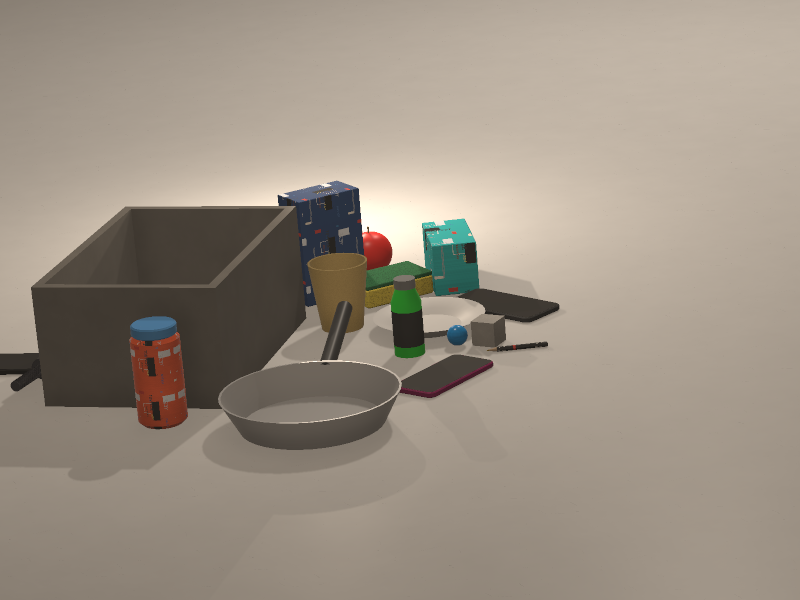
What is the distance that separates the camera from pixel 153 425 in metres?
3.869

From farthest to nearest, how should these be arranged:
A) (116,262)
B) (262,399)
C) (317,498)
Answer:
(116,262)
(262,399)
(317,498)

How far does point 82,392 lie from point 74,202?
1053 millimetres

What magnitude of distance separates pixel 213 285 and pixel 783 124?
1549 millimetres

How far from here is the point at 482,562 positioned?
336.6 centimetres

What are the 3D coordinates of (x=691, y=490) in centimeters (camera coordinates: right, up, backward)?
(34.9, -22.8, -352.6)

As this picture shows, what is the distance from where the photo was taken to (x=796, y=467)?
3.570 meters

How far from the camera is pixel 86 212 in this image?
4915 millimetres

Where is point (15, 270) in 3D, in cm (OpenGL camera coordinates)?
(-60.3, 4.6, -462.4)

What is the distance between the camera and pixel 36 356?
4180 millimetres

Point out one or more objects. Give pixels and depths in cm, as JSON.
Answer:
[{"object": "box", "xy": [451, 256], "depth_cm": 431.4}, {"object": "jar", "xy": [158, 372], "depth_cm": 384.5}]

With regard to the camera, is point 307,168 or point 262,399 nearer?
point 262,399

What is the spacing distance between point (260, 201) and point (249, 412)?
3.459 ft

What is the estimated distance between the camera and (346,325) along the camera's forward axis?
4049mm

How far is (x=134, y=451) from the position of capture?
12.475 ft

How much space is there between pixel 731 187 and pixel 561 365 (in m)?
0.871

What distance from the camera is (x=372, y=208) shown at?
480.4 centimetres

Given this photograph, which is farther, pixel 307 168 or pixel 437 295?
pixel 307 168
